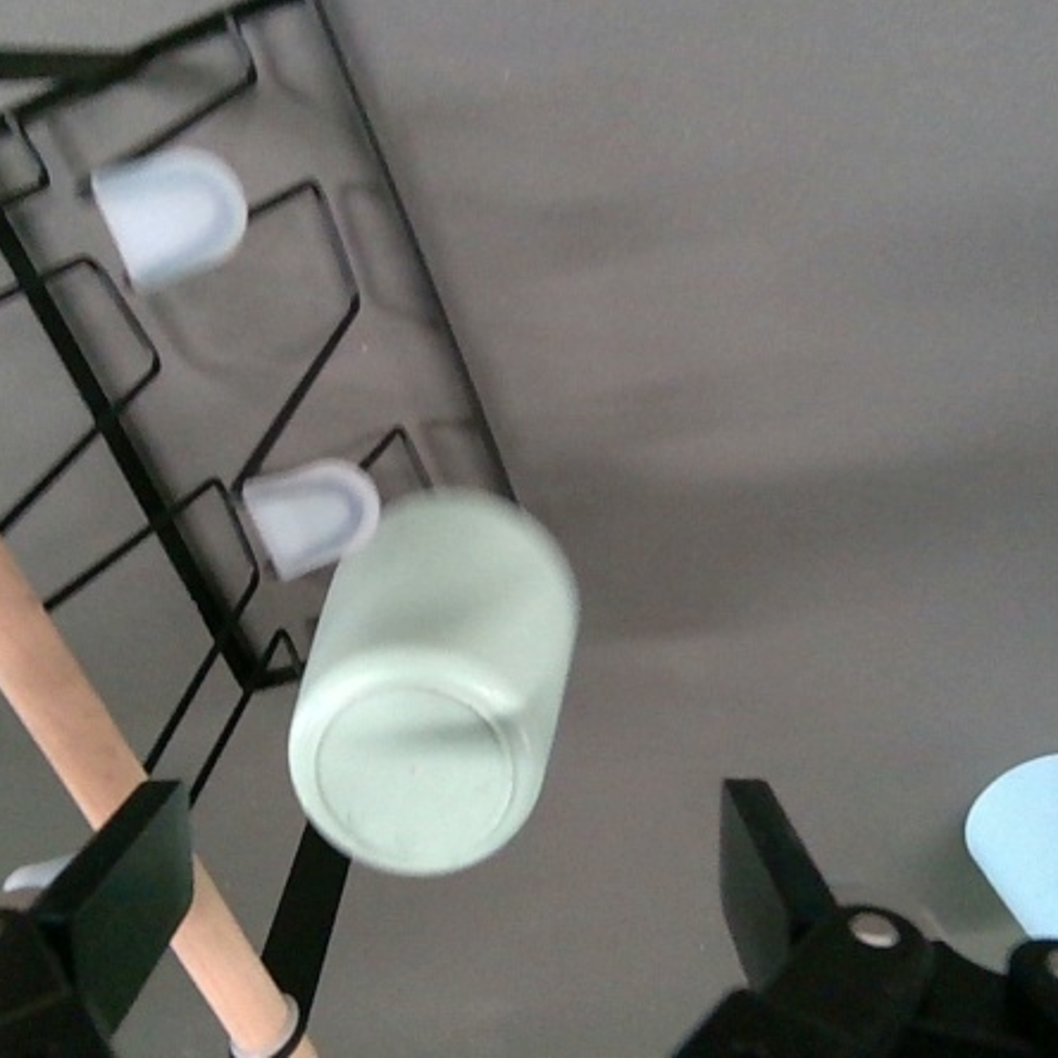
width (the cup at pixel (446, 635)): 7 cm
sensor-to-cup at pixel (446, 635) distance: 23 cm
